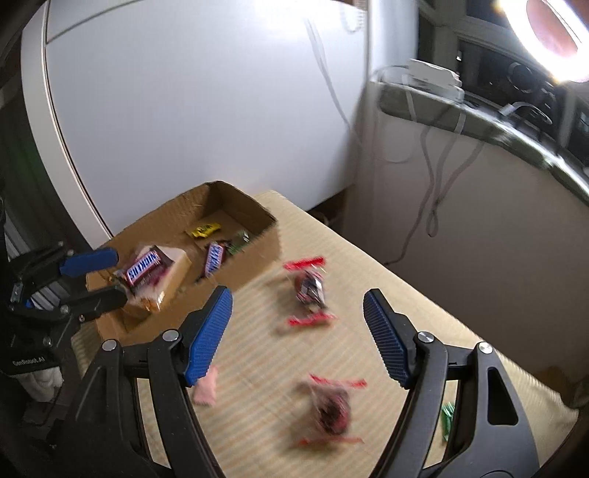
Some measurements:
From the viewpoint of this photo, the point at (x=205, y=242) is 0.33 m away.
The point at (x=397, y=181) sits 0.55 m from the camera.
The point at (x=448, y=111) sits 0.35 m from the camera.
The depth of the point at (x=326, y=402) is 0.16 m.
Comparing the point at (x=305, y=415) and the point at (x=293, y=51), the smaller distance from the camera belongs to the point at (x=305, y=415).
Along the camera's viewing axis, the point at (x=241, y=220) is 0.36 m out.
